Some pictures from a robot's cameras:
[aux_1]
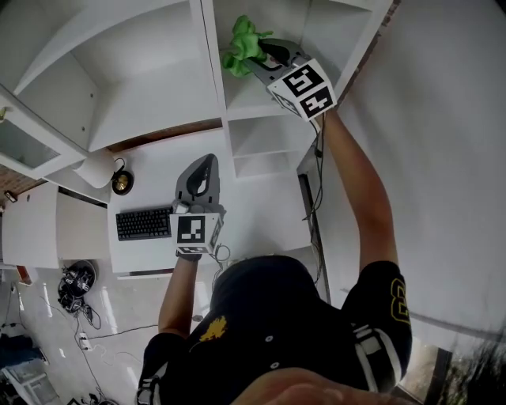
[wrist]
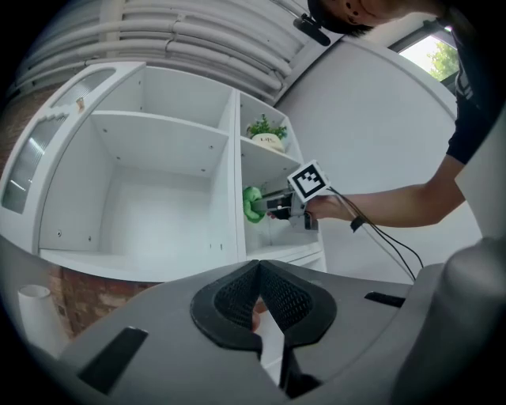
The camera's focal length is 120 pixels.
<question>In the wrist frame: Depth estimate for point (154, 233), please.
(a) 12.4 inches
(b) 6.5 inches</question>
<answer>(a) 12.4 inches</answer>
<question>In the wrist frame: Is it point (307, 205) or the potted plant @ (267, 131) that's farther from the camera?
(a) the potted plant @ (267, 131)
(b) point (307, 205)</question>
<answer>(a) the potted plant @ (267, 131)</answer>
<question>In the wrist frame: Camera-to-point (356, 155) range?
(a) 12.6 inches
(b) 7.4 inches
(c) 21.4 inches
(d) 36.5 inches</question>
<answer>(c) 21.4 inches</answer>
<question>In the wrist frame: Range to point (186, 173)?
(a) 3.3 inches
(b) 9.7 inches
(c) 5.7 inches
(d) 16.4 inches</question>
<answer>(d) 16.4 inches</answer>
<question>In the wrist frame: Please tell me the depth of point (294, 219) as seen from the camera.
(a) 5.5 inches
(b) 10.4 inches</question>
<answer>(b) 10.4 inches</answer>
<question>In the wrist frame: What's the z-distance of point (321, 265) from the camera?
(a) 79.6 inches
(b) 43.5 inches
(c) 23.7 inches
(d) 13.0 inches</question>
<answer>(d) 13.0 inches</answer>
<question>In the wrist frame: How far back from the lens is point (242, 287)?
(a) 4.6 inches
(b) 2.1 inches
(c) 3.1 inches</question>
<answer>(c) 3.1 inches</answer>
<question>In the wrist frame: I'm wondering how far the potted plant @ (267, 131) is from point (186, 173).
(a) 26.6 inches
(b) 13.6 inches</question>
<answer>(b) 13.6 inches</answer>
